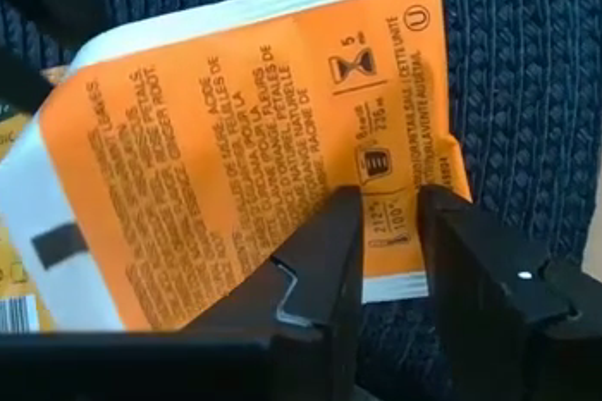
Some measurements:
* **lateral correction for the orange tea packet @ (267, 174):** left
